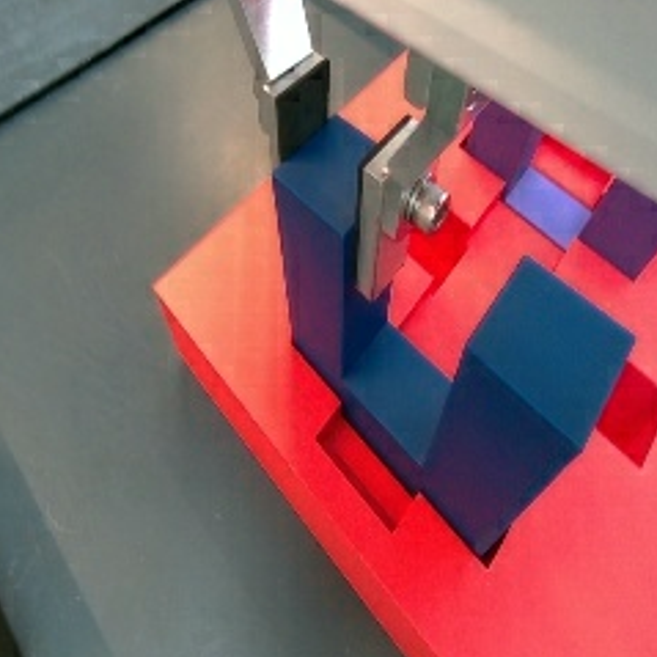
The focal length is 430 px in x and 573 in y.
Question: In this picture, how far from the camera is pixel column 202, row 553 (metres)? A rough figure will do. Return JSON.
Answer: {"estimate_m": 0.21}

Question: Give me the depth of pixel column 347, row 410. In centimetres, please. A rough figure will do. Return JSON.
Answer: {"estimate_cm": 19}

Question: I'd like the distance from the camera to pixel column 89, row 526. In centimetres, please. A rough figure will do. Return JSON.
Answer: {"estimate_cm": 21}

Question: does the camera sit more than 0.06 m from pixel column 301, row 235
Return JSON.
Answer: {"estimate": true}

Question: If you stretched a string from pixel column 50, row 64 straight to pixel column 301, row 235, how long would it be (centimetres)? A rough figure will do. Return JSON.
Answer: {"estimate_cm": 31}

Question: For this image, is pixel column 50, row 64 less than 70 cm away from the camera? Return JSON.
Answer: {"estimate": true}

